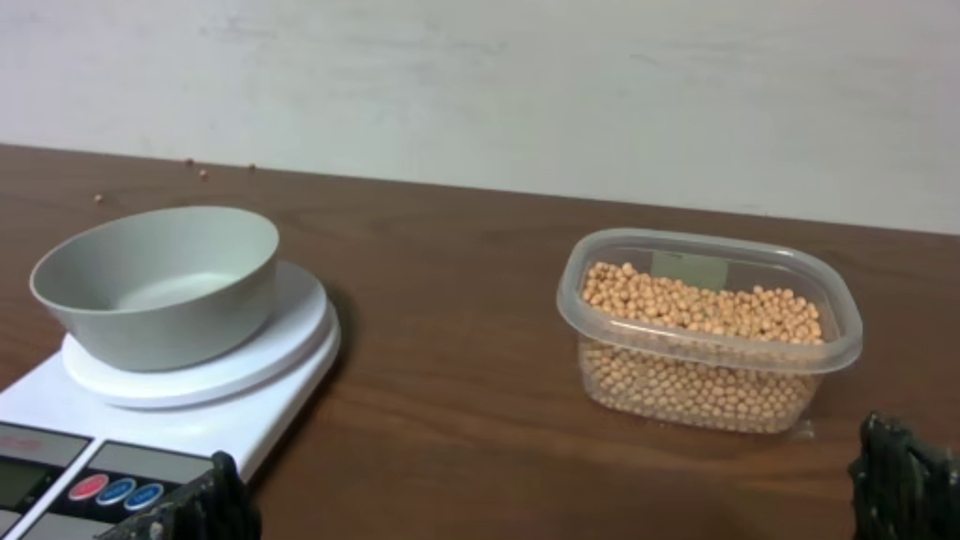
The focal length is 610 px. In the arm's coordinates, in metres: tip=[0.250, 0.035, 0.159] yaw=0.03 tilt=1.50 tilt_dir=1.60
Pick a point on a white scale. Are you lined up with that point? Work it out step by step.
White scale: at (96, 435)
Going straight down, the gripper lands: below the picture
Error right in the picture: about -0.209 m
Error up in the picture: about 0.157 m
Picture right, in the arm's axes = (cos(yaw), sin(yaw)) = (cos(0.03), sin(0.03)) = (1.000, 0.030)
Picture up, in the arm's axes = (-sin(yaw), cos(yaw)) = (-0.030, 1.000)
Move = error right * picture right + error up * picture up = -0.209 * (1.000, 0.030) + 0.157 * (-0.030, 1.000) = (-0.214, 0.151) m
Goal = tip + move = (0.250, 0.035) + (-0.214, 0.151) = (0.036, 0.186) m
Distance to move = sqrt((-0.214)^2 + 0.151^2) = 0.262 m
Lined up (within 0.02 m)? 0.262 >= 0.02, so no
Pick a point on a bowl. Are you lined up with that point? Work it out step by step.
Bowl: at (154, 285)
Going straight down, the gripper lands: below the picture
Error right in the picture: about -0.229 m
Error up in the picture: about 0.259 m
Picture right, in the arm's axes = (cos(yaw), sin(yaw)) = (cos(0.03), sin(0.03)) = (1.000, 0.030)
Picture up, in the arm's axes = (-sin(yaw), cos(yaw)) = (-0.030, 1.000)
Move = error right * picture right + error up * picture up = -0.229 * (1.000, 0.030) + 0.259 * (-0.030, 1.000) = (-0.237, 0.252) m
Goal = tip + move = (0.250, 0.035) + (-0.237, 0.252) = (0.013, 0.287) m
Distance to move = sqrt((-0.237)^2 + 0.252^2) = 0.346 m
Lined up (within 0.02 m)? 0.346 >= 0.02, so no
